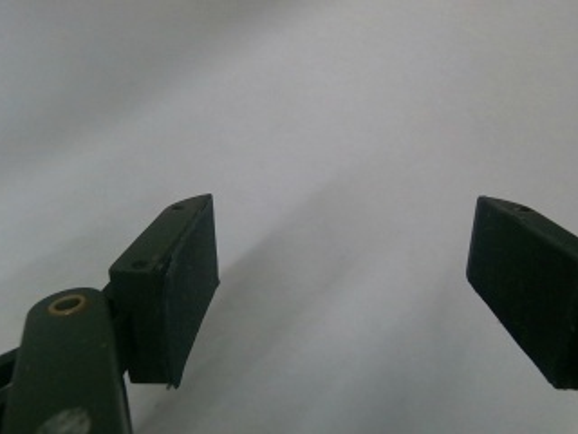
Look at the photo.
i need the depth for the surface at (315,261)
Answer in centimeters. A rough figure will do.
14 centimeters.
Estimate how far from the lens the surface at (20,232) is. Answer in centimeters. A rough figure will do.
13 centimeters.
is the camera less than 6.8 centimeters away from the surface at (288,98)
No.
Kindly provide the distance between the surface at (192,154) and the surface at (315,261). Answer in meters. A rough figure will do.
0.06 meters.
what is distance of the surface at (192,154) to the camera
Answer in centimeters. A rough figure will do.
15 centimeters.
